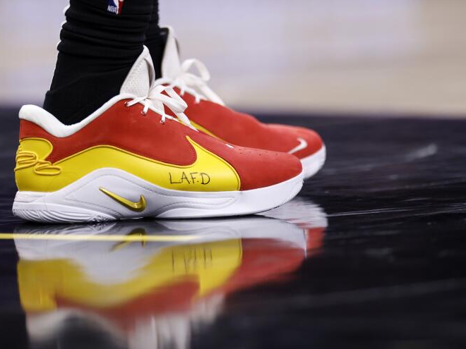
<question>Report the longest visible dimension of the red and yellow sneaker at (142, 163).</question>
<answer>Roughly 0.33 m.</answer>
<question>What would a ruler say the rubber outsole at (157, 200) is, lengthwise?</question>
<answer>Roughly 0.33 m.</answer>
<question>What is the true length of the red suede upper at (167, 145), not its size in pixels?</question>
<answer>Roughly 0.33 m.</answer>
